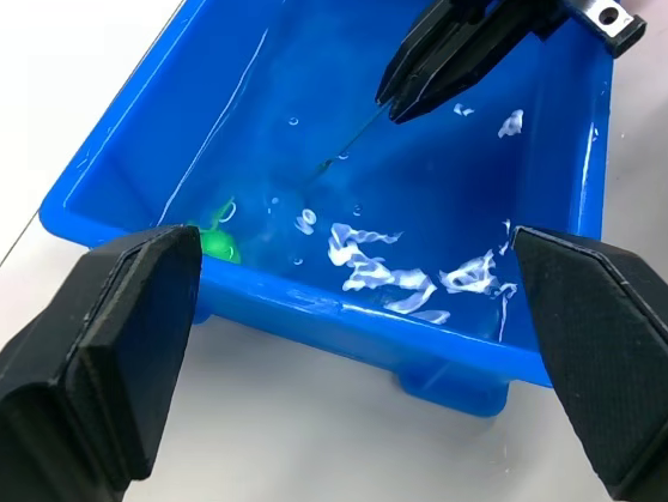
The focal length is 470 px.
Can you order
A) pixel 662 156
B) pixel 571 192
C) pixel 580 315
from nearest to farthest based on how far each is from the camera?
pixel 580 315, pixel 571 192, pixel 662 156

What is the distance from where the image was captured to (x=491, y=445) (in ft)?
0.629

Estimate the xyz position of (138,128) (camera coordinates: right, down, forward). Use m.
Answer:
(-0.082, -0.051, 0.197)

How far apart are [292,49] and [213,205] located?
0.114 metres

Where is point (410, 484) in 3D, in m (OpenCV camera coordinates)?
(0.031, 0.096, 0.189)

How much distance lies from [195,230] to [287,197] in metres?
0.142

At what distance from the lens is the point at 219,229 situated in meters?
0.226

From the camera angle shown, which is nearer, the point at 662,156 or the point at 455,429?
the point at 455,429

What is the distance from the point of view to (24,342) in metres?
0.057

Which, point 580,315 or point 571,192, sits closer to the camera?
point 580,315

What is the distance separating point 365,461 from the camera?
19.3cm

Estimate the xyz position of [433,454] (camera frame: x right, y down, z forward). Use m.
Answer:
(0.042, 0.085, 0.193)

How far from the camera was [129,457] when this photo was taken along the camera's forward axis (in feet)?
0.213

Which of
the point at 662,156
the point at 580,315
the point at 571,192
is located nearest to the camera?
the point at 580,315

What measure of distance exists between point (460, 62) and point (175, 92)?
0.127 metres

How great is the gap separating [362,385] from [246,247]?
0.083 meters

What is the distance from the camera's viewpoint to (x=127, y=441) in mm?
64

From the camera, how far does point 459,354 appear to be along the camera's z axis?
142 mm

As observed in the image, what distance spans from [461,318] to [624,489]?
142 mm

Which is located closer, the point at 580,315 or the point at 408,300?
the point at 580,315

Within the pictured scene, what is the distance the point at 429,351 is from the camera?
14.4 centimetres

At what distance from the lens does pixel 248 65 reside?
0.269 meters

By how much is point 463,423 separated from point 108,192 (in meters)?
0.176
